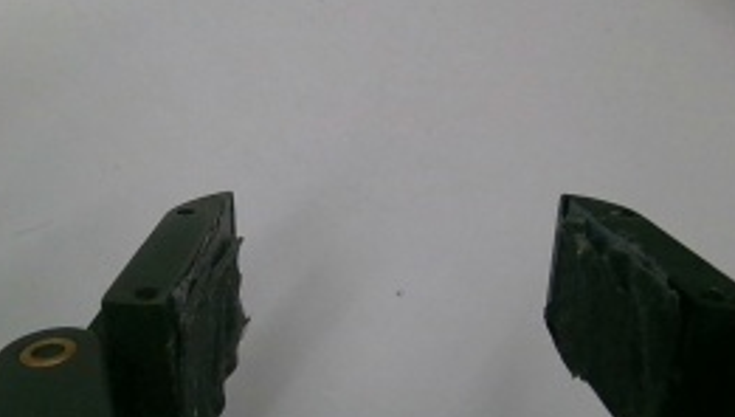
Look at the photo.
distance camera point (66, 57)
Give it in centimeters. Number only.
16.5
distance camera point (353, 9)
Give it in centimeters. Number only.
20.8
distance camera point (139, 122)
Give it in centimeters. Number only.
16.2
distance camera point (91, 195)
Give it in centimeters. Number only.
14.8
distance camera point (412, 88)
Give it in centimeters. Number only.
19.8
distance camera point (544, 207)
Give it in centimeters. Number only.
19.1
